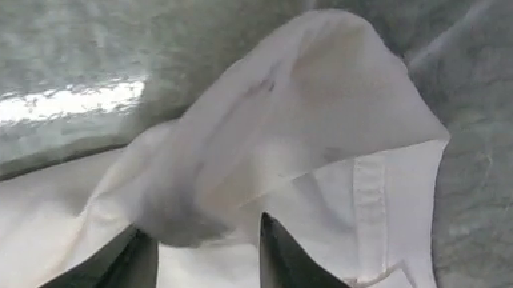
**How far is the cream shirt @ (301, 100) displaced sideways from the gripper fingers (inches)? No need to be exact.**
1 right

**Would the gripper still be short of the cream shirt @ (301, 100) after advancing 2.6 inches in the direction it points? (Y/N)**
N

